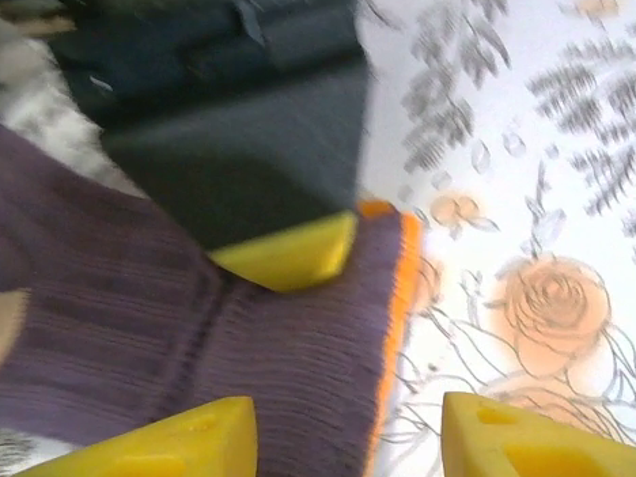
- What is the direct line distance between the surface at (551, 173) and the surface at (623, 205) (millimetres)? Number only.
= 22
- Need the farther of the surface at (74, 93) and the surface at (498, 466) from the camera.
= surface at (74, 93)
- Please report the distance between the lens and the surface at (519, 212). Use millimetres. Number only.
= 155
- Which one is closer up, the surface at (38, 19) or the surface at (551, 173)?
= surface at (38, 19)
